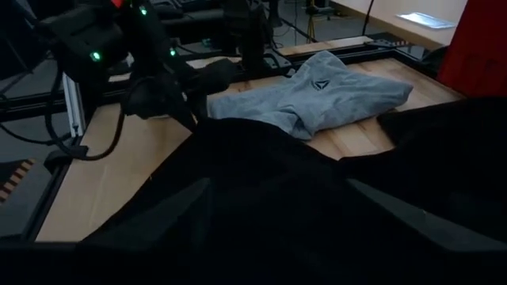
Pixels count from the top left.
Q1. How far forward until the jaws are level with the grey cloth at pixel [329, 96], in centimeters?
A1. 35.6 centimeters

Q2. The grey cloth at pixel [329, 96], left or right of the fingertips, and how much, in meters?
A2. Right by 0.121 meters

